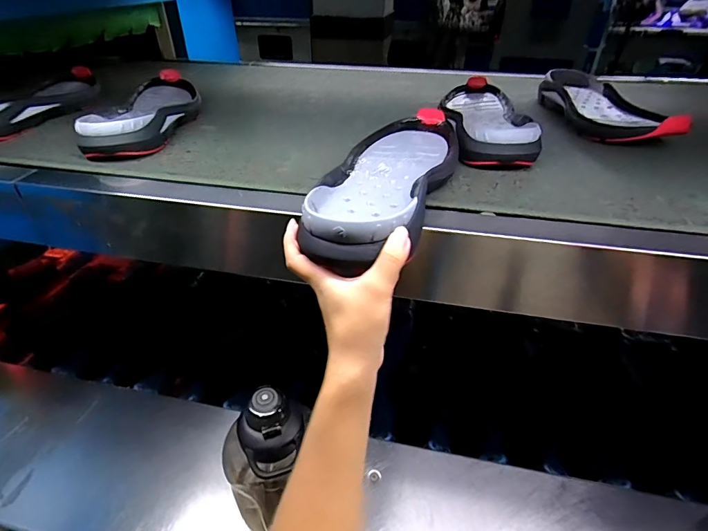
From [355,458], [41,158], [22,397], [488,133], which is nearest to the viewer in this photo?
[355,458]

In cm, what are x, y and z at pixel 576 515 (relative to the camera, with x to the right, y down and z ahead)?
(31.5, 35.3, 56.7)

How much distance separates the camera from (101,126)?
1.659ft

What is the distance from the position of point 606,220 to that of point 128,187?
20.70 inches

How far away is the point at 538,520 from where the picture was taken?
56.4 centimetres

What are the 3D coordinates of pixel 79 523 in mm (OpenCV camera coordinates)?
(-383, 360, 559)

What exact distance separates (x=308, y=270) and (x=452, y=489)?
1.507 feet

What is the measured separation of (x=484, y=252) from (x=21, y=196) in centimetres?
73.0

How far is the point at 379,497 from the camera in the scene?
596 millimetres

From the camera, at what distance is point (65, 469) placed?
61.6cm

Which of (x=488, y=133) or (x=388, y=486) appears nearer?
(x=488, y=133)

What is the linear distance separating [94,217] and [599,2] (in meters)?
2.69

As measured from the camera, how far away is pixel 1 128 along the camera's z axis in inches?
23.24

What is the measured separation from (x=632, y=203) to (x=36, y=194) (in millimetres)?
683

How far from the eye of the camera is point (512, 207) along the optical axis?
0.44 m

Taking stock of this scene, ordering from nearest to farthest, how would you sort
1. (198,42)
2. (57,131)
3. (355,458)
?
(355,458) < (57,131) < (198,42)

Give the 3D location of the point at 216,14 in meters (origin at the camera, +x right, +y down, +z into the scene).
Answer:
(-0.366, -0.669, 1.071)

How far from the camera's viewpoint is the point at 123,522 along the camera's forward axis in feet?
1.84

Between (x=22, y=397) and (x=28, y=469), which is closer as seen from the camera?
(x=28, y=469)

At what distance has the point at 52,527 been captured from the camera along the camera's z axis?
552mm

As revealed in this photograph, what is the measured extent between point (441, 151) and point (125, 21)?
0.87m

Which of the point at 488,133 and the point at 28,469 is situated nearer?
the point at 488,133

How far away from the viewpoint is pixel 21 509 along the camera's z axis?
56.4 centimetres
